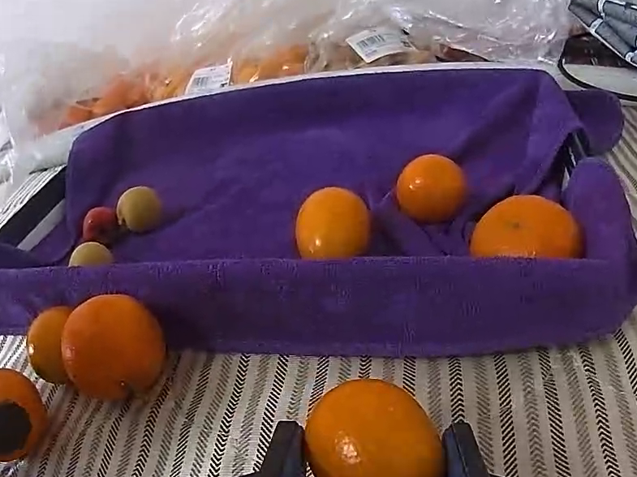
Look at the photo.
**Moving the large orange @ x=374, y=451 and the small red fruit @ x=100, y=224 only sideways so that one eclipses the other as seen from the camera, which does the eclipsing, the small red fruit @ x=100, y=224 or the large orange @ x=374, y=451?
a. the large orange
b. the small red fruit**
a

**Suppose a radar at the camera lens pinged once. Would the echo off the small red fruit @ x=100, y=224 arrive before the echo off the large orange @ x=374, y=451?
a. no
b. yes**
a

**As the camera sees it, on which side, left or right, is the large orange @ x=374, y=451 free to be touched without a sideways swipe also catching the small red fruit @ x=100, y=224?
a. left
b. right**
b

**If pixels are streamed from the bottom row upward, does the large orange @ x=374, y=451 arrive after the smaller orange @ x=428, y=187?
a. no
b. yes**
a

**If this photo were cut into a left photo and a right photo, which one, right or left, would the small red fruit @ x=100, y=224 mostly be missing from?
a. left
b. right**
b

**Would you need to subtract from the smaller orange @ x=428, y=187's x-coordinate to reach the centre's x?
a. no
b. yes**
b

